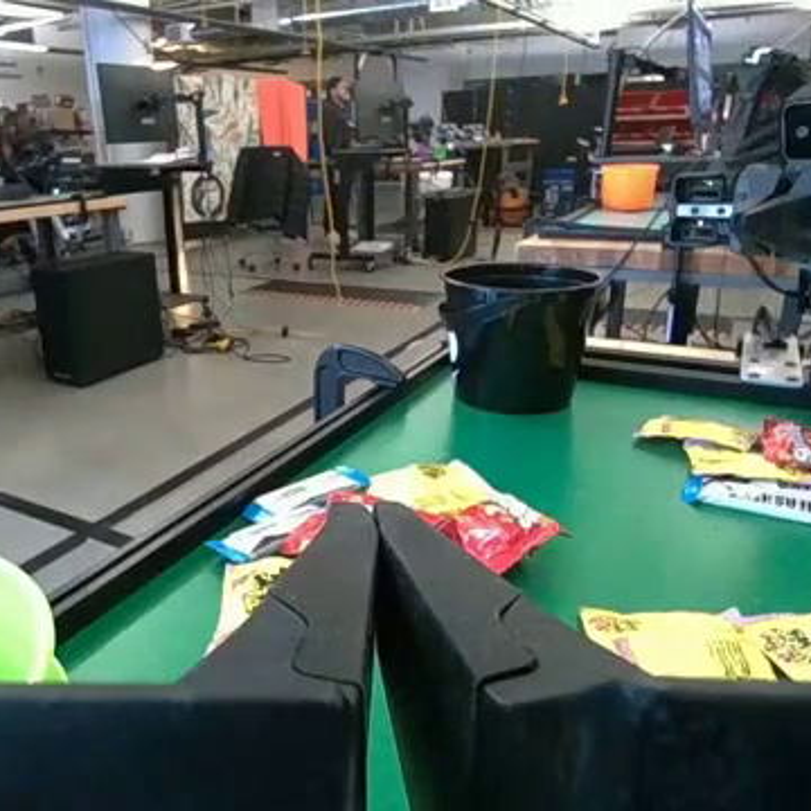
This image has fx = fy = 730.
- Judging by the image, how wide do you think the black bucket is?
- 11.8 cm
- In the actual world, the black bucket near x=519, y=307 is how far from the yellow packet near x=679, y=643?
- 33.2 cm
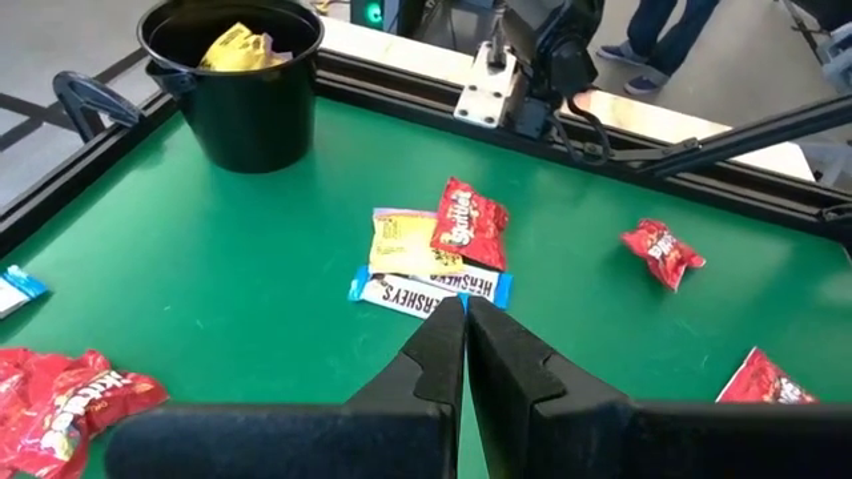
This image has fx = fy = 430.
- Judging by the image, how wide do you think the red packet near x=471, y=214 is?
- 6.0 cm
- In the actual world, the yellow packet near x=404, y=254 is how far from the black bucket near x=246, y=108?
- 17.4 cm
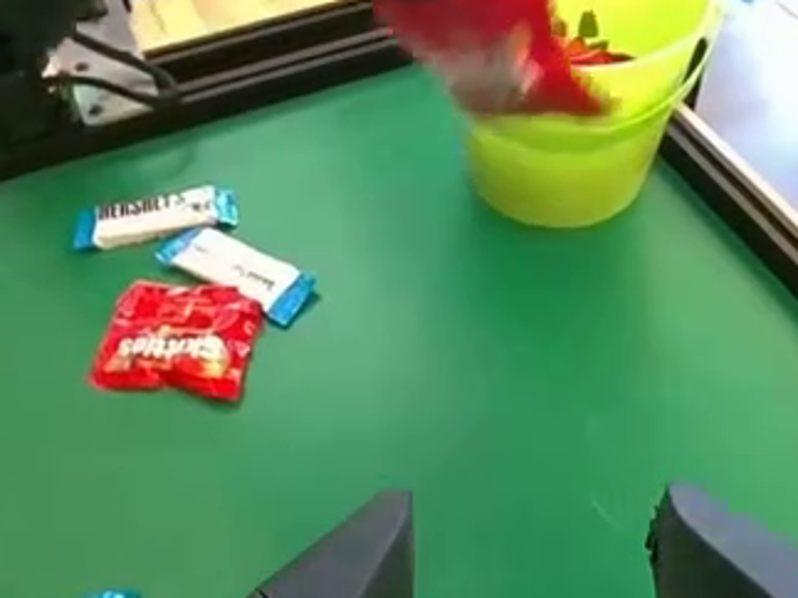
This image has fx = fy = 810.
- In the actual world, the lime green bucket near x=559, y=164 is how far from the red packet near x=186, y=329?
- 21.6 cm
